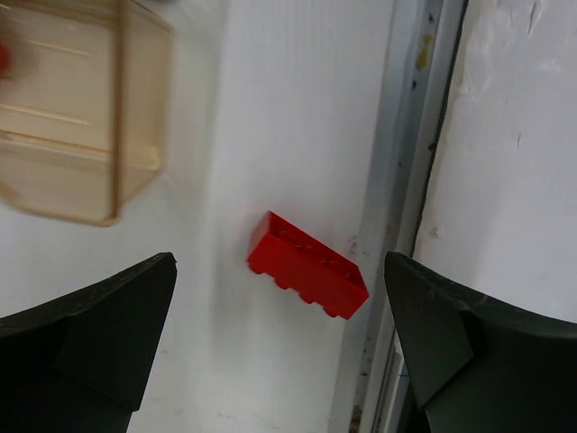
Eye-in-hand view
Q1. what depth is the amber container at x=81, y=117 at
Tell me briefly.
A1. It's 6.8 in away.

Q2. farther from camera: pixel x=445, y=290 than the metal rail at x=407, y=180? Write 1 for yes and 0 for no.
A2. 0

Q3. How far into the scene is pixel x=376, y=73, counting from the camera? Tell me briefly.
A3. Estimated at 6.7 in.

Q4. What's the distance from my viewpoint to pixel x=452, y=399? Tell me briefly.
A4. Close to 3.5 in.

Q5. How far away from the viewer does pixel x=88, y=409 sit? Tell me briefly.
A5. Depth: 3.5 in.

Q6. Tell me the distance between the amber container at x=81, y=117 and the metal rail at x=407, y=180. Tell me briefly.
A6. Looks like 6.9 in.

